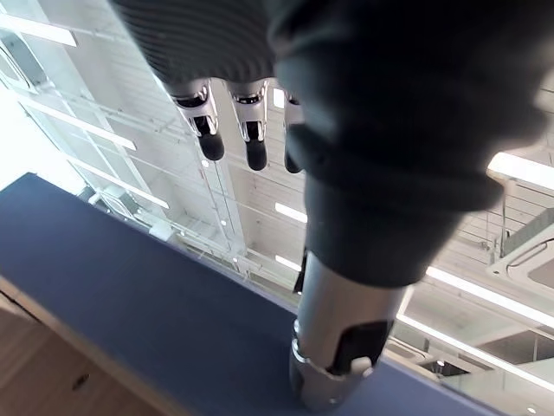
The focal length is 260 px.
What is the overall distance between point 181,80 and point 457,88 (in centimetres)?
8.3

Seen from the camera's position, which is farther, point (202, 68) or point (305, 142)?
point (202, 68)

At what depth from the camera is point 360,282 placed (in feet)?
0.202

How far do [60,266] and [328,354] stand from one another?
13.6cm

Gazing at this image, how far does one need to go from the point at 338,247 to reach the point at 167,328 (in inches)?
3.70

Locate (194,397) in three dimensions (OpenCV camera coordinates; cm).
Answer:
(-3.4, 6.8, 9.9)

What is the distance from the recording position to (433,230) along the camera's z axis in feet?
0.171

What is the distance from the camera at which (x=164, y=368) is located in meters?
0.105

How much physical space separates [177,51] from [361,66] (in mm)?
57

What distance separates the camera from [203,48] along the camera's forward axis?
0.069m

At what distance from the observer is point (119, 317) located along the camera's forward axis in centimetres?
11.5

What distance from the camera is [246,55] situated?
7.0 cm

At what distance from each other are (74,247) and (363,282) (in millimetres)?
148

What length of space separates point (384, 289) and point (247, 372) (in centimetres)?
7.3

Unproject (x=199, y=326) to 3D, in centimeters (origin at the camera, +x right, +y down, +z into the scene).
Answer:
(-3.7, 4.8, 11.5)

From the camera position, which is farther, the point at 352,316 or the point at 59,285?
the point at 59,285

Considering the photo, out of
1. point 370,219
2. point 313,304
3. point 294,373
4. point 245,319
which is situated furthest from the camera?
point 245,319

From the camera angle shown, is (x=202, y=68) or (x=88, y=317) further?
(x=88, y=317)

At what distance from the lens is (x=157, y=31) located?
0.066 metres

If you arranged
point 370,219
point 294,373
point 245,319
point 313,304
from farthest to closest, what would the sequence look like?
point 245,319 > point 294,373 > point 313,304 > point 370,219

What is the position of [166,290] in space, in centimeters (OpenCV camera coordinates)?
(-7.2, 4.6, 16.1)

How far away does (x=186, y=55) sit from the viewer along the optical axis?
2.93 inches

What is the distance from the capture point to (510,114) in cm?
4.3
